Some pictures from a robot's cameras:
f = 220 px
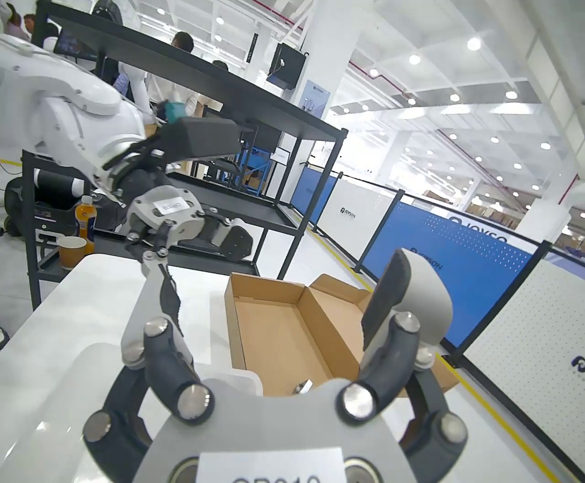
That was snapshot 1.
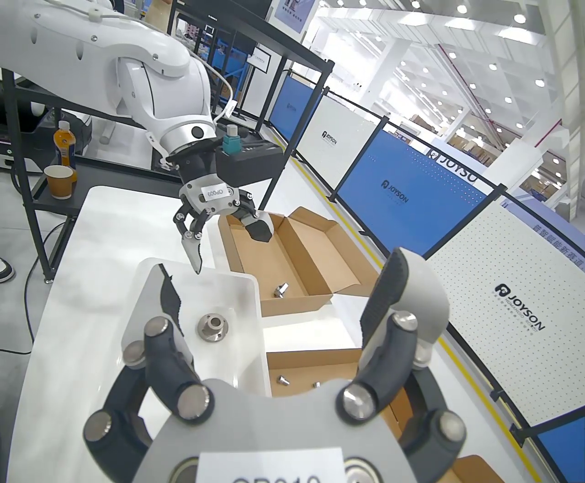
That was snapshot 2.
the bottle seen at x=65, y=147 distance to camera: 71.9 cm
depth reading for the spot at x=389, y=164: 207.8 cm
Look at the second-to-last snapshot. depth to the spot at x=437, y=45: 289.8 cm
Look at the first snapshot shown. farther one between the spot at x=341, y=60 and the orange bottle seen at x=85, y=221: The spot at x=341, y=60
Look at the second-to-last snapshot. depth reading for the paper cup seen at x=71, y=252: 68.2 cm
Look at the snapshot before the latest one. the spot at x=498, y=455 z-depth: 97.1 cm
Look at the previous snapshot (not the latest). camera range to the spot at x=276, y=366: 38.5 cm
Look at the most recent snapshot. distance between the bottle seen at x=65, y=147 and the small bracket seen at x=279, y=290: 90.9 cm
